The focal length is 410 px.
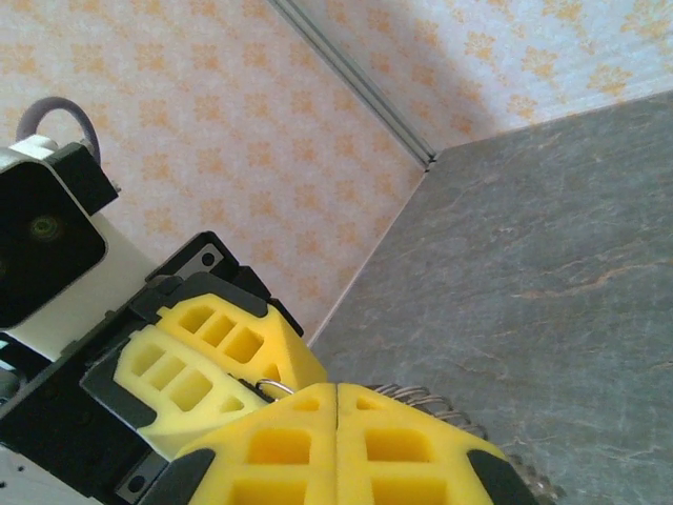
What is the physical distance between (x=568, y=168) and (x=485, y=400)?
1.096ft

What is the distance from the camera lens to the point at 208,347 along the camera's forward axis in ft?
0.402

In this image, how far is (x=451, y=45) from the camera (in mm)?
662

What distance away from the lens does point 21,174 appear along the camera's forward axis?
11.7 centimetres

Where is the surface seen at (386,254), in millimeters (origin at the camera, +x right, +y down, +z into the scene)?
(86, 9, 772)

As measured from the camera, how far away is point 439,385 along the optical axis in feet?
1.571

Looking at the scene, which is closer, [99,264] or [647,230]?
[99,264]

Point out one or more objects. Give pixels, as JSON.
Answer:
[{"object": "keyring", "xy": [277, 385]}]

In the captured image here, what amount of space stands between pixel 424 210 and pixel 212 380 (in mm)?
697

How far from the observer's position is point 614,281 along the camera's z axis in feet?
1.307

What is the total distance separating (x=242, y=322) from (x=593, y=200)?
49.2cm

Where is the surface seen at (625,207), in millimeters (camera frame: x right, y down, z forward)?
(310, -45, 444)

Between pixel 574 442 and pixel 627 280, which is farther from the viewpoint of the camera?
pixel 627 280

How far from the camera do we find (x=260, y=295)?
0.625 feet

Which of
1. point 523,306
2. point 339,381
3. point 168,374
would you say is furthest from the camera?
point 339,381

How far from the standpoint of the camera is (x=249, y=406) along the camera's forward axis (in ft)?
0.335

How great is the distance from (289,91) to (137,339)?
76.8cm

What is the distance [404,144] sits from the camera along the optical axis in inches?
36.69
